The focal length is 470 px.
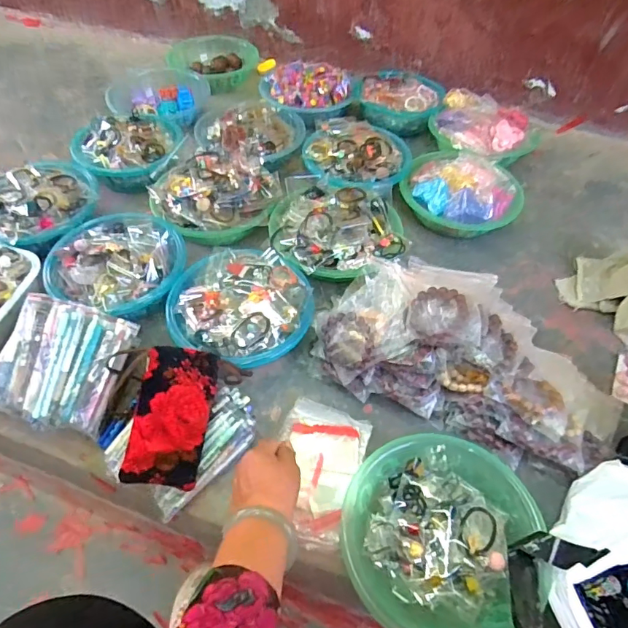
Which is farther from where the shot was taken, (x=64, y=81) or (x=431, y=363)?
(x=64, y=81)

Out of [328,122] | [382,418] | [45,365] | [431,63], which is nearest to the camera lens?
[45,365]

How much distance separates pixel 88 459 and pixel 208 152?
58.8cm

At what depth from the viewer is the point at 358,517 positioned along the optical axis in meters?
0.58

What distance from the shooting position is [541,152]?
1166 millimetres

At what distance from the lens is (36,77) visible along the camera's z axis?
4.158ft

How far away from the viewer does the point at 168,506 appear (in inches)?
23.71

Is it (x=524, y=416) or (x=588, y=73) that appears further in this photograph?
(x=588, y=73)

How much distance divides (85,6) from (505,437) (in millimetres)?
1780

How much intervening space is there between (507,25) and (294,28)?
1.812 ft

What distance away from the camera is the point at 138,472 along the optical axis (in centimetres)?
57.1

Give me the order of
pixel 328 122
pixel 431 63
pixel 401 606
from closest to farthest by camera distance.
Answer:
pixel 401 606, pixel 328 122, pixel 431 63

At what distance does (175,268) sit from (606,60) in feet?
3.72

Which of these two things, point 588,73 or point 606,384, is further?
point 588,73

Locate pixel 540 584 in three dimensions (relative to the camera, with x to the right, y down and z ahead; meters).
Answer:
(0.249, 0.298, 0.518)

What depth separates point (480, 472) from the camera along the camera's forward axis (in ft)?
2.03

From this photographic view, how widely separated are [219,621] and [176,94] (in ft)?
3.79

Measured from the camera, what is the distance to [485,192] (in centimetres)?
89.7

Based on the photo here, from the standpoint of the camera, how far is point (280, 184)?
904mm

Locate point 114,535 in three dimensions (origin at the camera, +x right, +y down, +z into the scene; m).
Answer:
(-0.325, 0.362, 0.770)

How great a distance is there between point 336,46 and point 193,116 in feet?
1.53

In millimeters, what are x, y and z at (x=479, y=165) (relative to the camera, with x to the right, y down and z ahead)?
(341, -306, 975)

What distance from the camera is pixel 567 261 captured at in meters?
0.95
